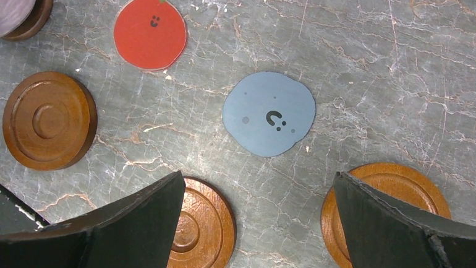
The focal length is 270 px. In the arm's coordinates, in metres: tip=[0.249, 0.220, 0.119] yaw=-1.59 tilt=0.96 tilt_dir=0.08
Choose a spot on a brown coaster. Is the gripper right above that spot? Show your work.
Brown coaster: pixel (49, 111)
Spot straight below the gripper: (275, 172)
Error right in the picture ≈ -0.250 m
Error up in the picture ≈ 0.065 m
Picture right, in the arm's axes = (cos(yaw), sin(yaw)) = (cos(-1.59), sin(-1.59)) = (-0.019, -1.000)
Picture up, in the arm's axes = (-sin(yaw), cos(yaw)) = (1.000, -0.019)
Move = error right × picture right + error up × picture up = -0.250 × (-0.019, -1.000) + 0.065 × (1.000, -0.019) = (0.070, 0.249) m
Goal = tip + move = (0.249, 0.220) + (0.070, 0.249) = (0.319, 0.469) m
Length of the move = √(0.070² + 0.249²) = 0.259 m
Lined up (within 0.02 m)? 0.259 ≥ 0.02, so no
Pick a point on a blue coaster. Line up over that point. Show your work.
Blue coaster: pixel (268, 111)
Spot straight below the gripper: (275, 172)
Error right in the picture ≈ -0.007 m
Error up in the picture ≈ 0.059 m
Picture right, in the arm's axes = (cos(yaw), sin(yaw)) = (cos(-1.59), sin(-1.59)) = (-0.019, -1.000)
Picture up, in the arm's axes = (-sin(yaw), cos(yaw)) = (1.000, -0.019)
Move = error right × picture right + error up × picture up = -0.007 × (-0.019, -1.000) + 0.059 × (1.000, -0.019) = (0.059, 0.006) m
Goal = tip + move = (0.249, 0.220) + (0.059, 0.006) = (0.308, 0.226) m
Length of the move = √(0.059² + 0.006²) = 0.059 m
Lined up to begin with (within 0.02 m)? 0.059 ≥ 0.02, so no
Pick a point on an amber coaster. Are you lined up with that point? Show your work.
Amber coaster: pixel (203, 246)
Spot straight below the gripper: (275, 172)
Error right in the picture ≈ -0.071 m
Error up in the picture ≈ -0.072 m
Picture right, in the arm's axes = (cos(yaw), sin(yaw)) = (cos(-1.59), sin(-1.59)) = (-0.019, -1.000)
Picture up, in the arm's axes = (-sin(yaw), cos(yaw)) = (1.000, -0.019)
Move = error right × picture right + error up × picture up = -0.071 × (-0.019, -1.000) + (-0.072) × (1.000, -0.019) = (-0.071, 0.072) m
Goal = tip + move = (0.249, 0.220) + (-0.071, 0.072) = (0.178, 0.292) m
Length of the move = √((-0.071)² + 0.072²) = 0.101 m
Lined up (within 0.02 m)? 0.101 ≥ 0.02, so no
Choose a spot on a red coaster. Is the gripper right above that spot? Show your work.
Red coaster: pixel (149, 34)
Spot straight below the gripper: (275, 172)
Error right in the picture ≈ -0.135 m
Error up in the picture ≈ 0.146 m
Picture right, in the arm's axes = (cos(yaw), sin(yaw)) = (cos(-1.59), sin(-1.59)) = (-0.019, -1.000)
Picture up, in the arm's axes = (-sin(yaw), cos(yaw)) = (1.000, -0.019)
Move = error right × picture right + error up × picture up = -0.135 × (-0.019, -1.000) + 0.146 × (1.000, -0.019) = (0.149, 0.132) m
Goal = tip + move = (0.249, 0.220) + (0.149, 0.132) = (0.398, 0.352) m
Length of the move = √(0.149² + 0.132²) = 0.199 m
Lined up (within 0.02 m)? 0.199 ≥ 0.02, so no
